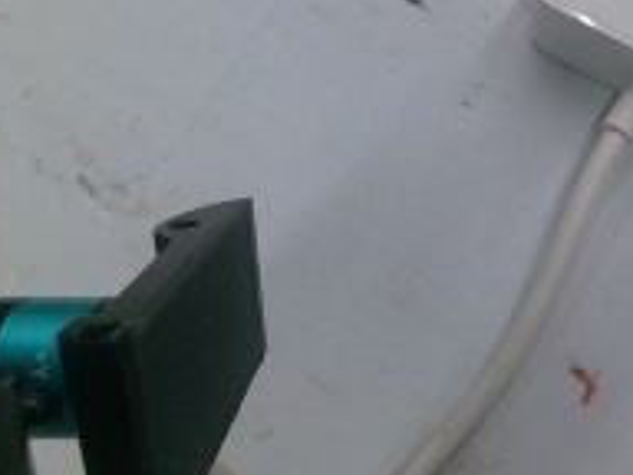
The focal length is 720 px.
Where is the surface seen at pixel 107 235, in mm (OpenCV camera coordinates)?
(-67, -1, 250)

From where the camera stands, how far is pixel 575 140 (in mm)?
211

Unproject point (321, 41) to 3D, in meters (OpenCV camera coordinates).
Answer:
(0.003, -0.066, 0.245)

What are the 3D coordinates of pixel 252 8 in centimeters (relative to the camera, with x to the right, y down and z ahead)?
(-2.1, -8.0, 25.6)

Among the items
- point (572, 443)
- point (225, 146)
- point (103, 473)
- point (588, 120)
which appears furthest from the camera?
point (225, 146)

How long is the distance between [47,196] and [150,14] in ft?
0.238

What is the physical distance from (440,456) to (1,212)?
169mm

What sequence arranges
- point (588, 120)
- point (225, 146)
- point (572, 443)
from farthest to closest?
point (225, 146)
point (588, 120)
point (572, 443)

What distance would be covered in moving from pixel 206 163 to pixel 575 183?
0.120 metres

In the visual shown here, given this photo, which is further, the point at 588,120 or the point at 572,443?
the point at 588,120

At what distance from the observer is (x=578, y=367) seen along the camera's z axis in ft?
0.641

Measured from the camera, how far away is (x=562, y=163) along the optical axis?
211 mm

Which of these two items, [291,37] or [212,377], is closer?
[212,377]

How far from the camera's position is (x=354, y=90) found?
237 mm

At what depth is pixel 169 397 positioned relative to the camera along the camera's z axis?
84mm

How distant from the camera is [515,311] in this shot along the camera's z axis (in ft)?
0.670

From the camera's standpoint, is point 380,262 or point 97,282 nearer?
point 380,262

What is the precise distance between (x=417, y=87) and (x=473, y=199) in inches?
1.68

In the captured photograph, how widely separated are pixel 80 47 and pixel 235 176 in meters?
0.080

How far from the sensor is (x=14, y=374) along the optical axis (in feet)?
0.283

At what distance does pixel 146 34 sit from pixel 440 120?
11.1 cm

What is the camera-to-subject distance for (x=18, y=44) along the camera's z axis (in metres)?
0.281

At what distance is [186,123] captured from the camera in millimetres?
252
